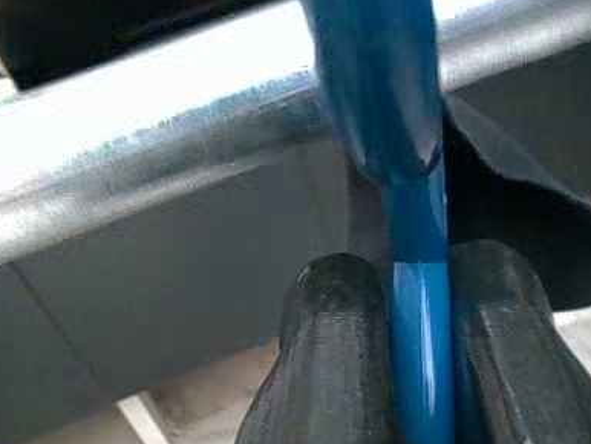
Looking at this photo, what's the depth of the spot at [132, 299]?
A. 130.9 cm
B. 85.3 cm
B
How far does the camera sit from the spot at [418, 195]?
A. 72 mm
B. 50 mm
A
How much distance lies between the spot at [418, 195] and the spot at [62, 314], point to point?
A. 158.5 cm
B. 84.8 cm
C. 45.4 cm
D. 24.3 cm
B
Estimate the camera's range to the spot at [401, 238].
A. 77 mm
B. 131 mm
A
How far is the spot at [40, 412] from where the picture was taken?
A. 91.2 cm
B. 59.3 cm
A
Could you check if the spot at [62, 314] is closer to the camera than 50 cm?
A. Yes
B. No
B
